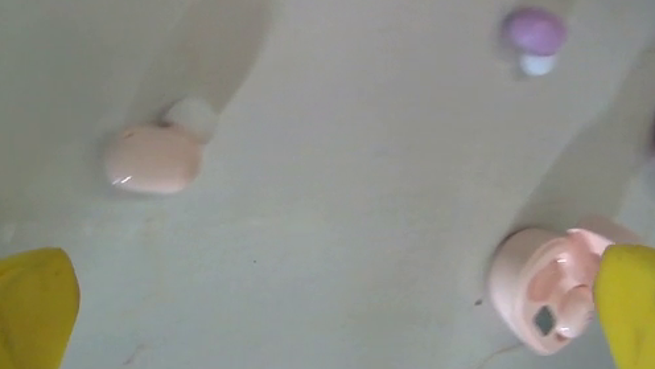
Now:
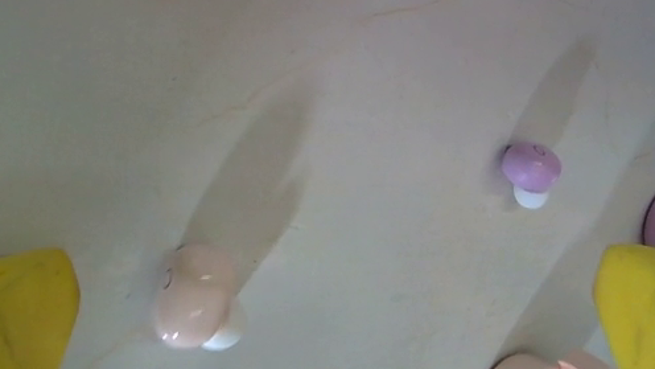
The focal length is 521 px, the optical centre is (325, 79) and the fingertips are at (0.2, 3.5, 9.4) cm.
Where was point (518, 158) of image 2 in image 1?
[521, 19]
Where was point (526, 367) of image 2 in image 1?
[538, 236]
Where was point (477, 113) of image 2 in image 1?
out of view
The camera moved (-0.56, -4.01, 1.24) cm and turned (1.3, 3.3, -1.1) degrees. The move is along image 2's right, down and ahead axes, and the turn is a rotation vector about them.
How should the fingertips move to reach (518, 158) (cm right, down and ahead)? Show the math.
Match in image 1: (521, 19)
Lens distortion: small
With the camera's turn undone = (521, 19) rotated by (-1.3, -3.3, 1.1) degrees = (488, 35)
Parallax in y = 35 - 158 = -123 px
Pixels from centre = 35 - 79 = -44 px
Depth = (focal length × move down - pixels from centre × move ahead) / parallax = (521 × (-4.01) - (-44) × 1.24) / (-123) = (-2089.21 - (-54.56)) / (-123) = -2034.65 / (-123) = 16.5 cm
Right of the camera = (x - centre x) × depth / focal length = (518 - 325) × 16.5 / 521 = 6.1 cm
Down from the camera = (y - centre y) × depth / focal length = (158 - 79) × 16.5 / 521 = 2.5 cm
Offset = (right, down, depth) - fingertips = (6.1, 2.5, 16.5) - (0.2, 3.5, 9.4) = (5.9, -1.0, 7.1) cm
Would closing now pinch that exact spot? no
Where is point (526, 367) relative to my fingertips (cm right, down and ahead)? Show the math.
Match in image 1: (538, 236)
Lens distortion: small
With the camera's turn undone = (538, 236) rotated by (-1.3, -3.3, 1.1) degrees = (502, 249)
Parallax in y = 249 - 367 = -118 px
Pixels from centre = 249 - 79 = 170 px
Depth = (focal length × move down - pixels from centre × move ahead) / parallax = (521 × (-4.01) - 170 × 1.24) / (-118) = (-2089.21 - 210.8) / (-118) = -2300.01 / (-118) = 19.5 cm
Right of the camera = (x - centre x) × depth / focal length = (526 - 325) × 19.5 / 521 = 7.5 cm
Down from the camera = (y - centre y) × depth / focal length = (367 - 79) × 19.5 / 521 = 10.8 cm
Offset = (right, down, depth) - fingertips = (7.5, 10.8, 19.5) - (0.2, 3.5, 9.4) = (7.3, 7.3, 10.1) cm
Would closing now pinch that exact spot? no
